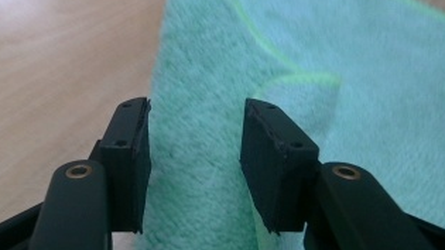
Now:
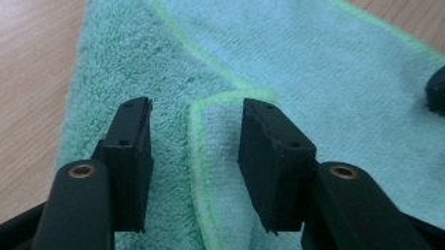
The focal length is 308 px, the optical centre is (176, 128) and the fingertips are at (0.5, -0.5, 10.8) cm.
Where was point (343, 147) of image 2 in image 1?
[417, 135]
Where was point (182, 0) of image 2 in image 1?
out of view
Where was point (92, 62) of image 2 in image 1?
[177, 52]
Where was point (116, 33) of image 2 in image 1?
[199, 26]
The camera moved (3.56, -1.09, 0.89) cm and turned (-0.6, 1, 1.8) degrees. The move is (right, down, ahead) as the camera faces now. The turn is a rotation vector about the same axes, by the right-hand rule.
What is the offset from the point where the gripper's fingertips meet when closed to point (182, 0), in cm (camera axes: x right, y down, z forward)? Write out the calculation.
In image 1: out of view, so can't triangulate
Estimated depth ≈ 16.2 cm
Right of the camera = (x - centre x) × depth / focal length = (182 - 176) × 16.2 / 308 = 0.3 cm
Down from the camera = (y - centre y) × depth / focal length = (0 - 128) × 16.2 / 308 = -6.7 cm
From the fingertips = (right, down, depth) - fingertips = (0.3, -6.7, 16.2) - (0.5, -0.5, 10.8) = (-0.2, -6.2, 5.4) cm
Between the fingers? no
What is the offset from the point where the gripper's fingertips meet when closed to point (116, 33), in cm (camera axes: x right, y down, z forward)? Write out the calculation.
In image 1: (199, 26)
Lens distortion: small
With the camera's turn undone = (199, 26) rotated by (0.6, -1, -1.8) degrees = (190, 22)
Parallax in x = 190 - 116 = 74 px
Pixels from centre = 190 - 176 = 14 px
Depth = (focal length × move right - pixels from centre × move ahead) / parallax = (308 × 3.56 - 14 × 0.89) / 74 = (1096.48 - 12.46) / 74 = 1084.02 / 74 = 14.6 cm
Right of the camera = (x - centre x) × depth / focal length = (116 - 176) × 14.6 / 308 = -2.8 cm
Down from the camera = (y - centre y) × depth / focal length = (33 - 128) × 14.6 / 308 = -4.5 cm
From the fingertips = (right, down, depth) - fingertips = (-2.8, -4.5, 14.6) - (0.5, -0.5, 10.8) = (-3.3, -4.0, 3.8) cm
Between the fingers? no
